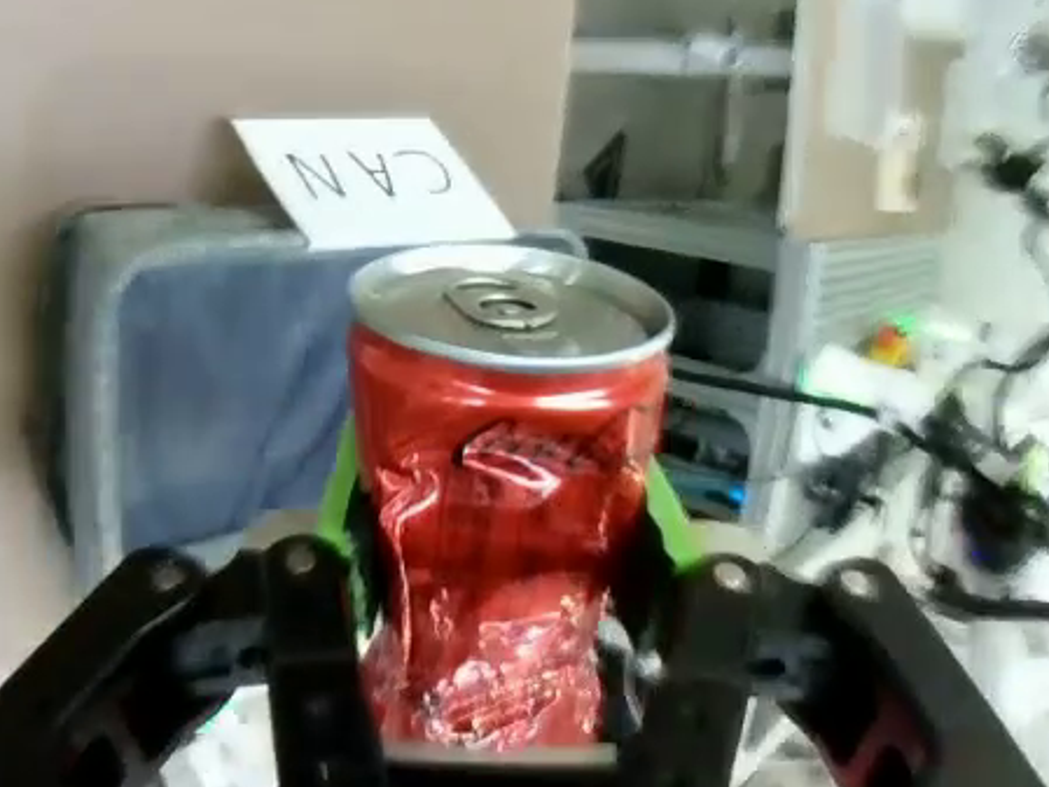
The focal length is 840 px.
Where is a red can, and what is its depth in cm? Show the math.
Position in the image: (510, 365)
Edge pixels: (370, 497), (643, 497)
Span in the image = 643 − 370 = 273 px
Actual span ≈ 4.1 cm
Depth = focal length × actual span / span in the image = 840 × 4.1 / 273 = 12.6 cm
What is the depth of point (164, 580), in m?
0.10
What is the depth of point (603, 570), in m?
0.12
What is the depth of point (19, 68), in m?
0.32
